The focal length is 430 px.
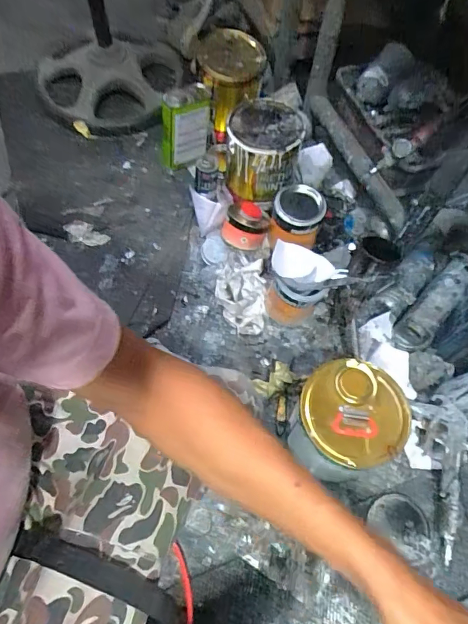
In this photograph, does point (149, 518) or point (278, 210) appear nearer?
point (149, 518)

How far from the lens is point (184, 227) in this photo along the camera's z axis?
102.6cm

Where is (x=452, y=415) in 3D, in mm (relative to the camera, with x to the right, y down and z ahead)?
(397, 189, 779)

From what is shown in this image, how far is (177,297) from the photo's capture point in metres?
0.946

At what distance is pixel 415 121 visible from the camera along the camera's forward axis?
894 millimetres

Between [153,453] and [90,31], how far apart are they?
120.8 cm

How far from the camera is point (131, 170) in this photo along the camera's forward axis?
1.095 metres

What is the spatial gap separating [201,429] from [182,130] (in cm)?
85.4

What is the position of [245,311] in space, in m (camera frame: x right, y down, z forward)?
(0.025, -0.001, 0.921)

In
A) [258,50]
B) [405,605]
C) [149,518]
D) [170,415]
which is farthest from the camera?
[258,50]

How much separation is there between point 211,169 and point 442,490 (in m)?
0.805

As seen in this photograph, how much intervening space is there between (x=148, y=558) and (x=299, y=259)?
58.1 cm

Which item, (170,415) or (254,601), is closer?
(170,415)

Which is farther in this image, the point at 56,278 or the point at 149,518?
the point at 149,518

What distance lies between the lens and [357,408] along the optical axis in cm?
64.7

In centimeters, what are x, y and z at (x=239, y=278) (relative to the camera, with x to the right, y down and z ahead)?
(1.3, -7.4, 93.7)

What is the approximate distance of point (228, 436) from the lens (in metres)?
0.341

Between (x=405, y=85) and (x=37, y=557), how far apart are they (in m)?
1.059

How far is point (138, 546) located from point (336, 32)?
1093 mm

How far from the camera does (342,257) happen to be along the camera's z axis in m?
1.027

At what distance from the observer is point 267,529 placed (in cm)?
74.6

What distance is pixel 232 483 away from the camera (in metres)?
0.348

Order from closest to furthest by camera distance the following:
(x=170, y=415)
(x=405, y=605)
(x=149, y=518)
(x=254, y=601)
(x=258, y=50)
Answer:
(x=405, y=605)
(x=170, y=415)
(x=149, y=518)
(x=254, y=601)
(x=258, y=50)
